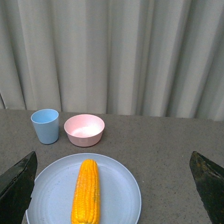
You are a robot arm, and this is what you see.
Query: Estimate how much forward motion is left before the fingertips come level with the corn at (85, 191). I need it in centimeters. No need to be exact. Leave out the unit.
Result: 15
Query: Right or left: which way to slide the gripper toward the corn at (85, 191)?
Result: left
